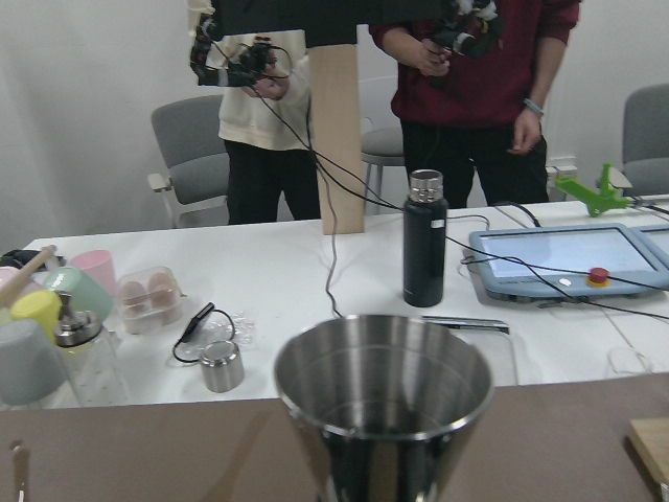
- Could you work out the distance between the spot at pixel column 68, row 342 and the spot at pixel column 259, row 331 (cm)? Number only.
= 30.7
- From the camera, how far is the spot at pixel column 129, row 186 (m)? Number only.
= 2.394
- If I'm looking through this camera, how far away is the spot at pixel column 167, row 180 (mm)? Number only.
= 1992
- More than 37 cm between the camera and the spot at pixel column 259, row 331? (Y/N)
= Y
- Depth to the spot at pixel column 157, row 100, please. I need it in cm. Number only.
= 220.9
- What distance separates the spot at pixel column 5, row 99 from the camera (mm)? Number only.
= 2146
